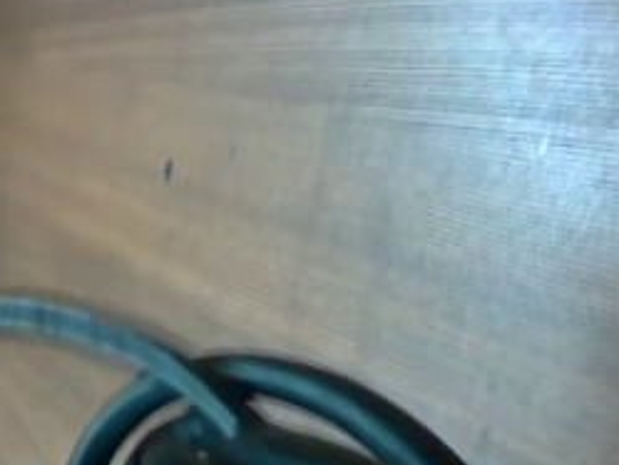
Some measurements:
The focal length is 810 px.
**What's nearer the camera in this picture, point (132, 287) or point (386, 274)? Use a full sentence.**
Checking point (132, 287) against point (386, 274), the one with less depth is point (386, 274).

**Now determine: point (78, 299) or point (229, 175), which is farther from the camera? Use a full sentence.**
Comparing point (229, 175) and point (78, 299), the more distant object is point (78, 299).

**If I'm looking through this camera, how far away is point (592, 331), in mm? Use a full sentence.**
Point (592, 331) has a depth from the camera of 237 mm.

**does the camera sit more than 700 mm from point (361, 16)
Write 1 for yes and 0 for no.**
0

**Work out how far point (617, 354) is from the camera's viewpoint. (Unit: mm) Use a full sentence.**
The depth of point (617, 354) is 231 mm.

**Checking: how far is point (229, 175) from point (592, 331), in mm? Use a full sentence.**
From point (229, 175) to point (592, 331) it is 188 mm.

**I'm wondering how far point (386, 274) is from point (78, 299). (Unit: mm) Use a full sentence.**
The Euclidean distance from point (78, 299) to point (386, 274) measures 244 mm.

